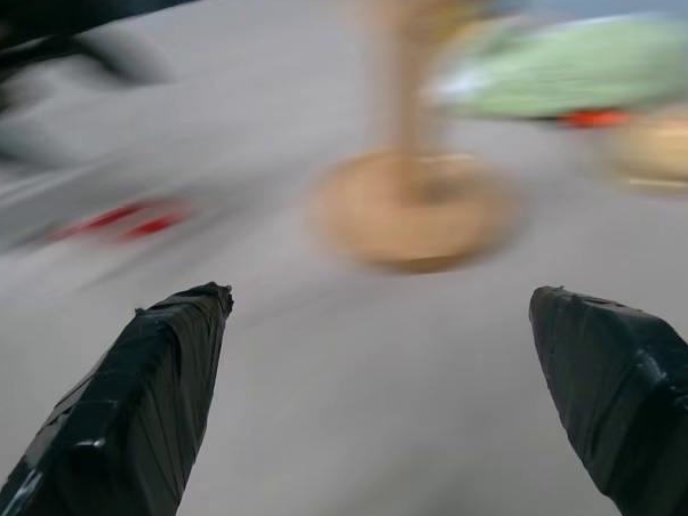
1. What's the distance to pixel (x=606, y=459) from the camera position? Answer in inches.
2.9 in
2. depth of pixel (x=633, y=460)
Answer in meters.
0.067 m
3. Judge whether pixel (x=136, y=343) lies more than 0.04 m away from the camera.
Yes
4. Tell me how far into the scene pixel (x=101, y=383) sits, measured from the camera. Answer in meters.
0.060 m
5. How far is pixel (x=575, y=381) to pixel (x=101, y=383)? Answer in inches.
3.1 in
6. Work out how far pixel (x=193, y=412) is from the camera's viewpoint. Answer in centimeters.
7.8 cm
